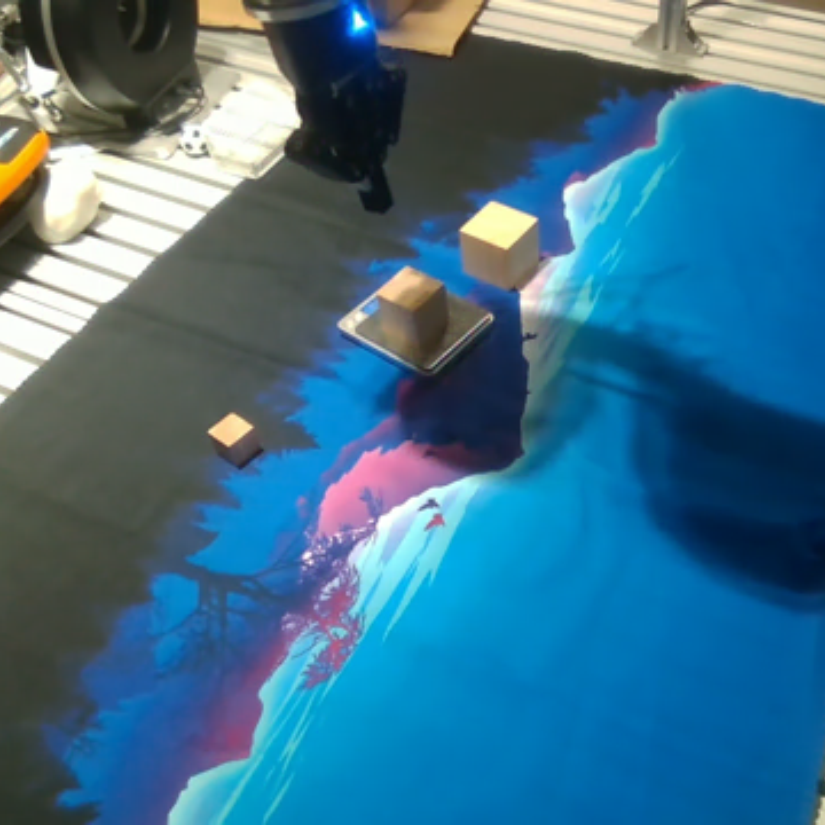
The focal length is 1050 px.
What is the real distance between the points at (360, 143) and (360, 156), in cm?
1.4
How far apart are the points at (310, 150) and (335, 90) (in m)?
0.049
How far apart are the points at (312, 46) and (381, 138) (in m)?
0.109
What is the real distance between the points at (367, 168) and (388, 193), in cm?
3.6
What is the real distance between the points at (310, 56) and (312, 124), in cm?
5.1
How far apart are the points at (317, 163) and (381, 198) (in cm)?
7.9
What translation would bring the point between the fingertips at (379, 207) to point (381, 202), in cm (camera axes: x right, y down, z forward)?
0.4, 0.0, -1.6
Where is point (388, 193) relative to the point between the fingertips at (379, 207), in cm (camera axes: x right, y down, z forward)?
0.9, -0.9, -1.1
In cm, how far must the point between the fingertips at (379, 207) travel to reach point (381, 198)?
1.8
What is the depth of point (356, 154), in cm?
79.0
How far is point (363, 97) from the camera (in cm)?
78.0
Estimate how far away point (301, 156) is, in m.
0.757
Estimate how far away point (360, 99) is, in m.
0.780
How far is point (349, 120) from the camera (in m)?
0.766
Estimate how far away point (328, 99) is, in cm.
75.1
